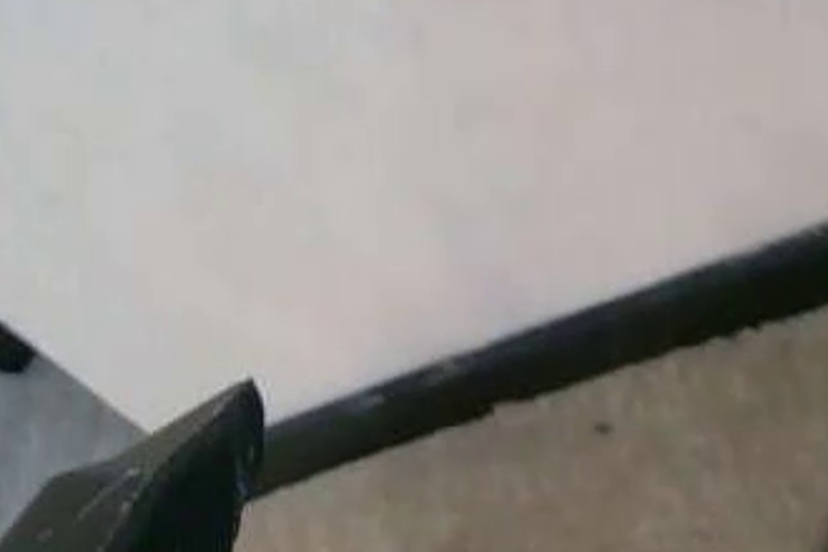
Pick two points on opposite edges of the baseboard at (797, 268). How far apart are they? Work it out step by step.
Physical span ≈ 4.2 cm
Edges: (786, 236), (811, 307)
Span in pixels = √((811 - 786)² + (307 - 236)²) = 75 px
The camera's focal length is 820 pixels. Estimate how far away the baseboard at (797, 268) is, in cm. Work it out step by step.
Depth = focal length × physical span / span in pixels = 820 × 4.2 / 75 = 45.9 cm
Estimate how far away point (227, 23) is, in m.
0.373
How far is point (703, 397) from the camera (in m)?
0.506
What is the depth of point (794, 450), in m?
0.468
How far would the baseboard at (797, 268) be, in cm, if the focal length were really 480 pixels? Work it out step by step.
Depth = focal length × physical span / span in pixels = 480 × 4.2 / 75 = 26.9 cm
